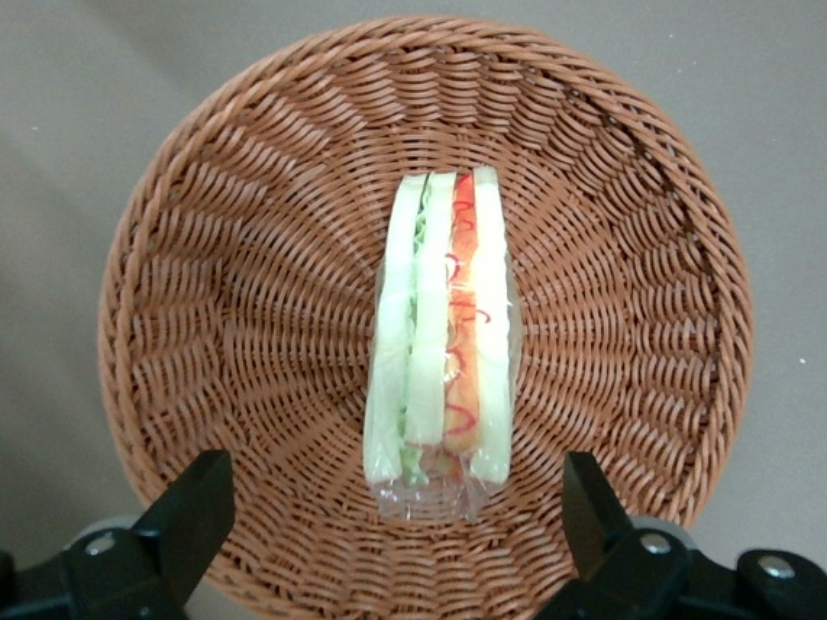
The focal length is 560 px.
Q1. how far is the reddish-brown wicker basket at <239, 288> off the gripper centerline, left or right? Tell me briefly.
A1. Estimate: 0.092 m left.

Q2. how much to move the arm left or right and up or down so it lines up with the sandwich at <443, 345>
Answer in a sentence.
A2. Move 0.012 m right and 0.022 m up to align with the sandwich at <443, 345>.

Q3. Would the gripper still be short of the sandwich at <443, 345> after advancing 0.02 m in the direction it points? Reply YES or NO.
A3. YES.

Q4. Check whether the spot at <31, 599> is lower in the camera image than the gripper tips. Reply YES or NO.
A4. YES.

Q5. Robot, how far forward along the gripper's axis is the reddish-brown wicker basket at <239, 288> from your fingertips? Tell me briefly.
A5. 0.130 m in the pointing direction.

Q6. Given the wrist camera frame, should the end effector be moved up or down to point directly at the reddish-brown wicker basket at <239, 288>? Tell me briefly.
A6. That's a move up.

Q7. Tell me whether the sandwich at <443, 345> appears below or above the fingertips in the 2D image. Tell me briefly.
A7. The sandwich at <443, 345> appears above the fingertips in the 2D image.

